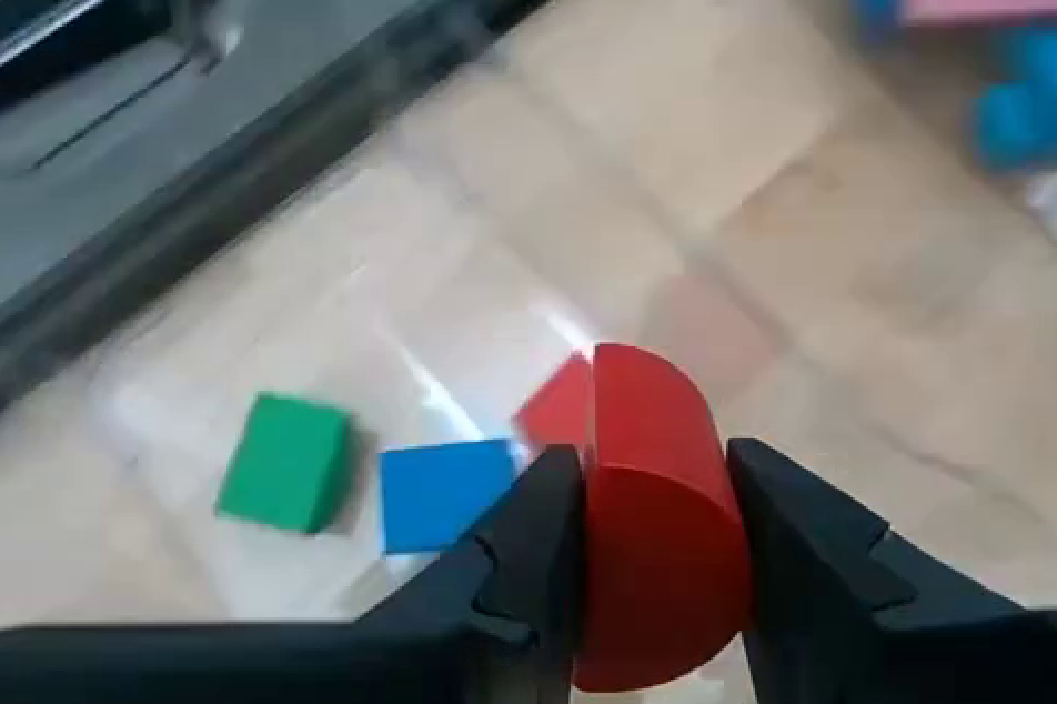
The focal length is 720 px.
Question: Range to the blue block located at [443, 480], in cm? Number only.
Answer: 20.7

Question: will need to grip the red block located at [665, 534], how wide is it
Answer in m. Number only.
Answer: 0.018

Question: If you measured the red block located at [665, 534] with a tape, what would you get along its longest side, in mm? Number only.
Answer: 47

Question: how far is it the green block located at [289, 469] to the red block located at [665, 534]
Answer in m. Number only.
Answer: 0.154

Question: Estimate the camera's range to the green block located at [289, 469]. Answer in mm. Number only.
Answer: 207

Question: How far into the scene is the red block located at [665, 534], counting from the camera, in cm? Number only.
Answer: 8.4

